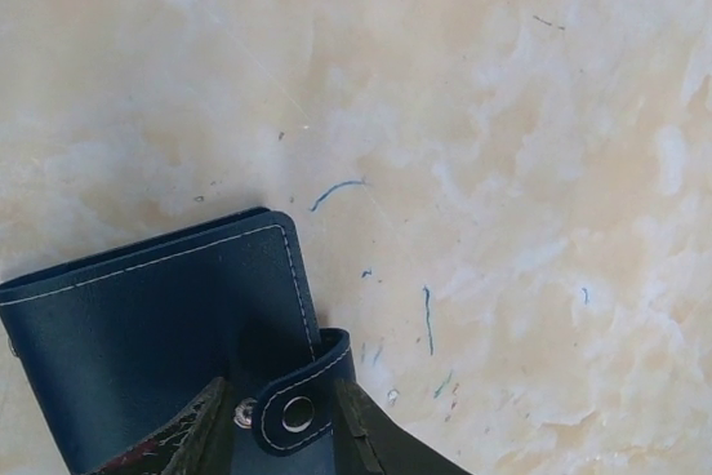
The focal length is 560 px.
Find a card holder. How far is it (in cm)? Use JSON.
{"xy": [179, 310], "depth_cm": 14.9}
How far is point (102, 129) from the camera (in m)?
0.142
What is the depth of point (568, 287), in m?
0.204
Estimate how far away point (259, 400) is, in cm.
14.9
